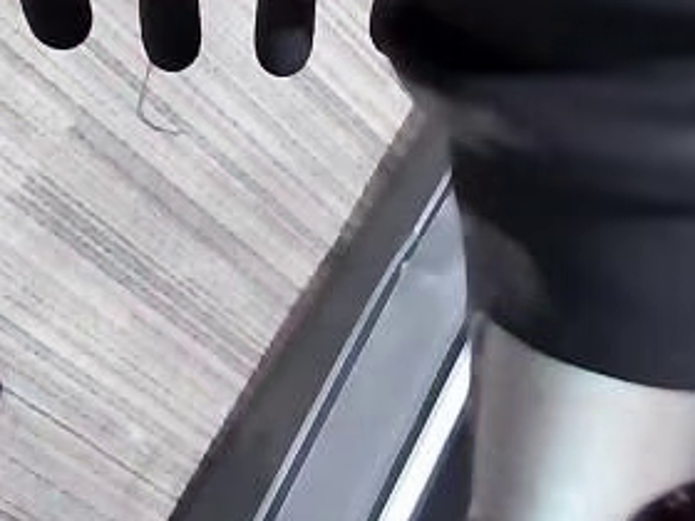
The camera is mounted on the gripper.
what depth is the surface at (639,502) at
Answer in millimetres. 89 mm.
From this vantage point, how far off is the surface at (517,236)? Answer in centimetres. Looks like 7.7 cm.
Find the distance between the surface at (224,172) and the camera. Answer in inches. Roughly 25.8 in.
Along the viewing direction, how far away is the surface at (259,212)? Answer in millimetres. Its depth is about 673 mm.
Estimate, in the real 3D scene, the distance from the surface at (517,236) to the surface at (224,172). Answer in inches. It comes to 23.5 in.
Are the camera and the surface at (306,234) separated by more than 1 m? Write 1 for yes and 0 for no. 0
